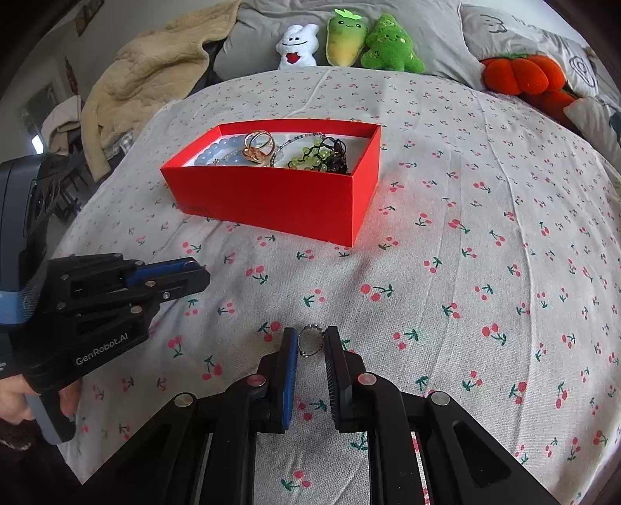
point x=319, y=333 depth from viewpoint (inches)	5.1
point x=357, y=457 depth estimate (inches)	3.2
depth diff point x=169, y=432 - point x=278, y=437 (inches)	-1.5
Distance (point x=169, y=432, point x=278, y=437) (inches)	2.2
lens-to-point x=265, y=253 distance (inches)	6.6
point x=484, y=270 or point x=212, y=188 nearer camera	point x=484, y=270
